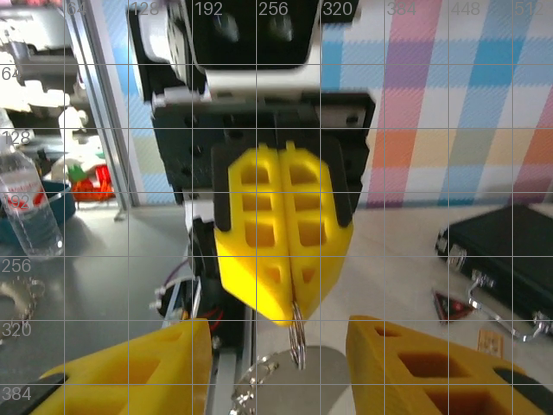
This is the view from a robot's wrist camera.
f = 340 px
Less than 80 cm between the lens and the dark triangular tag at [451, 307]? yes
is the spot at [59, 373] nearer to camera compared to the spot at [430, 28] yes
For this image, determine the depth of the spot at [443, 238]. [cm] 57.6
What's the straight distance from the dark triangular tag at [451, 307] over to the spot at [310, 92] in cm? 45.8
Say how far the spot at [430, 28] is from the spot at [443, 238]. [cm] 39.1
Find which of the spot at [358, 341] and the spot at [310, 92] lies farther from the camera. spot at [310, 92]
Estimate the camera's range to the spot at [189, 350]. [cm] 7.2
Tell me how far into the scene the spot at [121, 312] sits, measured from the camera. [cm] 51.0
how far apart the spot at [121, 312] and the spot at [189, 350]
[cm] 50.2
